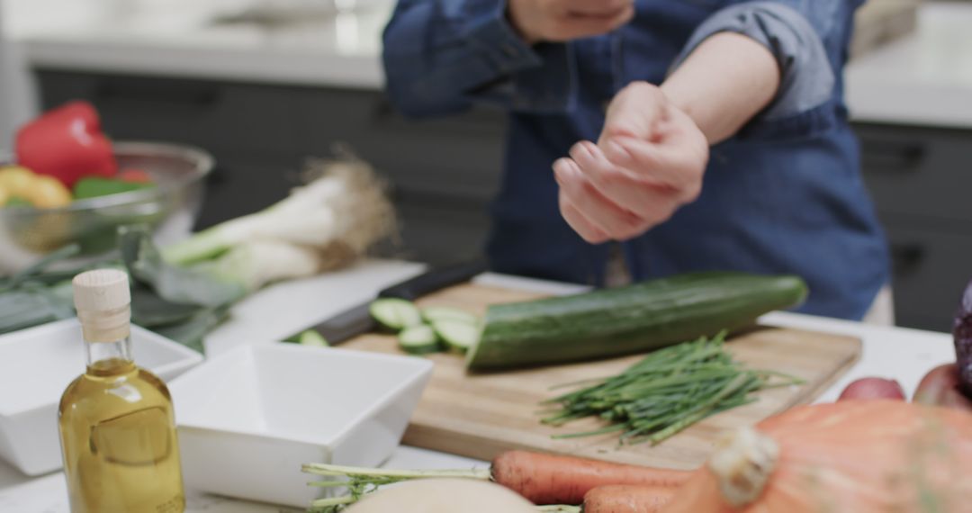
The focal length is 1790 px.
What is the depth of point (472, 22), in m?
1.346
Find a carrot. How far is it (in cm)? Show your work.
Position in the image: (518, 477)
Edge pixels: (302, 468), (690, 474)
Size in the image = √((690 - 302)² + (474 - 468)²) = 388 px
Actual size ≈ 21.5 cm
Depth = focal length × actual size / size in the image = 1790 × 21.5 / 388 = 99.2 cm
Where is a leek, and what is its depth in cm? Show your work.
Position in the image: (296, 229)
Edge pixels: (170, 263), (386, 198)
Size in the image = √((386 - 170)² + (263 - 198)²) = 226 px
Actual size ≈ 18.2 cm
Depth = focal length × actual size / size in the image = 1790 × 18.2 / 226 = 144.2 cm
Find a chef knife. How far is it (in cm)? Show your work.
Position in the image: (402, 292)
Edge pixels: (288, 338), (481, 260)
Size in the image = √((481 - 288)² + (338 - 260)²) = 208 px
Actual size ≈ 15.5 cm
Depth = focal length × actual size / size in the image = 1790 × 15.5 / 208 = 133.4 cm
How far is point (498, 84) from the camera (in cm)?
138.1
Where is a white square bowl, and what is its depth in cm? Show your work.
Position in the image: (291, 417)
Edge pixels: (180, 440), (423, 388)
Size in the image = √((423 - 180)² + (440 - 388)²) = 249 px
Actual size ≈ 14.9 cm
Depth = focal length × actual size / size in the image = 1790 × 14.9 / 249 = 107.1 cm
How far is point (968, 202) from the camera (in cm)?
181.1
